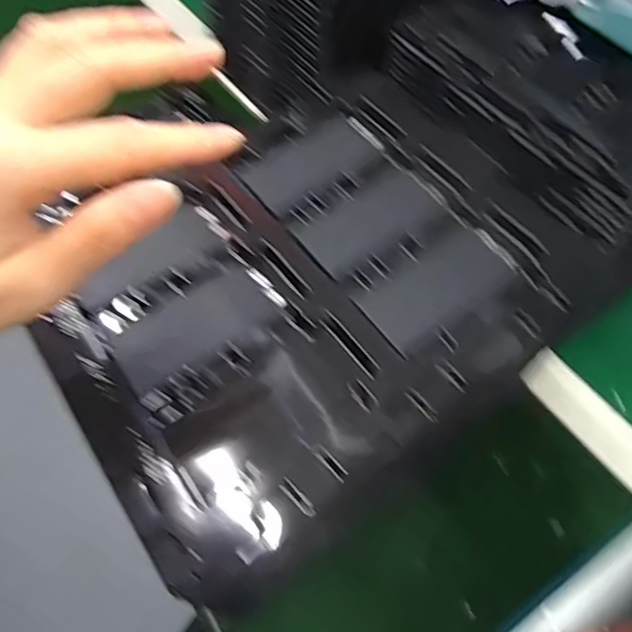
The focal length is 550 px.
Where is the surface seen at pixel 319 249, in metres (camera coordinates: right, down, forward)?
(0.002, -0.038, 0.319)

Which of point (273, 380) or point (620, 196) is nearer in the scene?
point (273, 380)

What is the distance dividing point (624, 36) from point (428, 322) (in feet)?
0.888

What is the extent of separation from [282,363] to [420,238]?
108mm

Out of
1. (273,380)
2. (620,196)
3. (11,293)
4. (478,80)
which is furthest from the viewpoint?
(478,80)

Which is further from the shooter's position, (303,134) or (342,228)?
(303,134)

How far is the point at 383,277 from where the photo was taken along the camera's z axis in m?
0.310

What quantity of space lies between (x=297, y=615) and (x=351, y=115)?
1.104 feet

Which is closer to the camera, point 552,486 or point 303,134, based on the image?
point 303,134

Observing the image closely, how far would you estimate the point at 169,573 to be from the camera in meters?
0.234

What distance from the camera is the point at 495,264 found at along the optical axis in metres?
0.309

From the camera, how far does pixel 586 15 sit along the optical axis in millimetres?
406

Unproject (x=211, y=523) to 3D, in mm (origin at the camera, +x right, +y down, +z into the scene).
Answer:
(-45, 89, 237)

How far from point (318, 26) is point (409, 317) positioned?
29.3cm

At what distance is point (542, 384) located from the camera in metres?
0.422

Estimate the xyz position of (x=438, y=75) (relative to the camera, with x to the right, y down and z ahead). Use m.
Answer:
(0.085, -0.166, 0.383)

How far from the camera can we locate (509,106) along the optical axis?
0.351m

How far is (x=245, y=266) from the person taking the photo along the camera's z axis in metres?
0.312

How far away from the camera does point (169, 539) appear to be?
0.775 feet

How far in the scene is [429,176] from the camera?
34.3cm

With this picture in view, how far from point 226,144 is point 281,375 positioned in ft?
0.426

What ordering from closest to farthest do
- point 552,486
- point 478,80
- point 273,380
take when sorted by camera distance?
point 273,380
point 478,80
point 552,486

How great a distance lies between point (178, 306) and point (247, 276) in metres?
0.041
